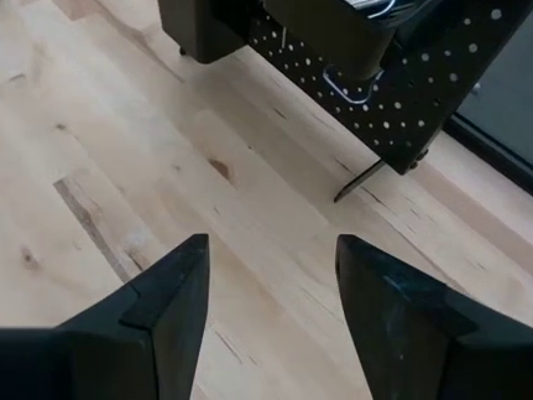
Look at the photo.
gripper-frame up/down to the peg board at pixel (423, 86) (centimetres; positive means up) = 1.5
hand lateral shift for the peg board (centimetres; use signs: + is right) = 13.3
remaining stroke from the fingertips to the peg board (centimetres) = 21.8
